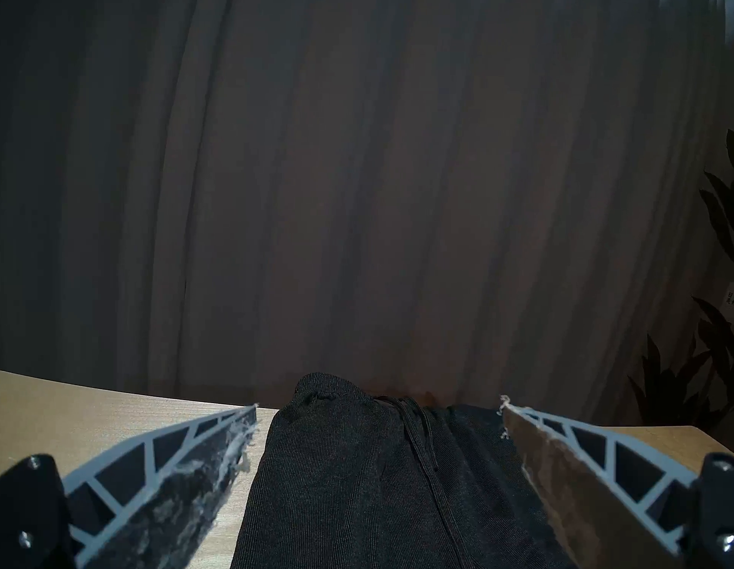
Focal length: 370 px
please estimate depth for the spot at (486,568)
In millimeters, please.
245mm.
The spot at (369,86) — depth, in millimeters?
969mm.
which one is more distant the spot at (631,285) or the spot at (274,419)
The spot at (631,285).
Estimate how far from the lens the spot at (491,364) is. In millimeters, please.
1197mm.
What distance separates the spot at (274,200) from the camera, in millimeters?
1000mm.
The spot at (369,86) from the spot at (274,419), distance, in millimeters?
903mm.
